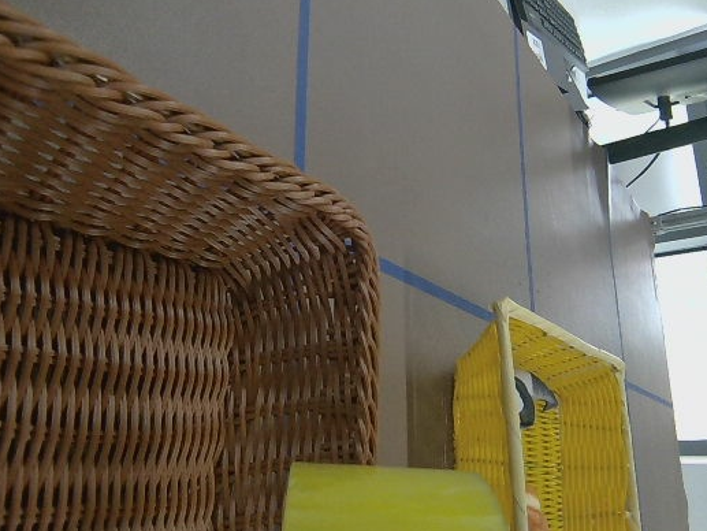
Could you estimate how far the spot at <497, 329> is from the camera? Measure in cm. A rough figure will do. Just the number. 44
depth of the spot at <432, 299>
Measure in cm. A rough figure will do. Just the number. 50
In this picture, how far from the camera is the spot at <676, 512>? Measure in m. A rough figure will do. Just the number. 1.15
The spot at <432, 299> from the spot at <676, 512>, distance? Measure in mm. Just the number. 937
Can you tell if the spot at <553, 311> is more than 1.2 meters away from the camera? no
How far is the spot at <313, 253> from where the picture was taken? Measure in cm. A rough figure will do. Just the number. 29
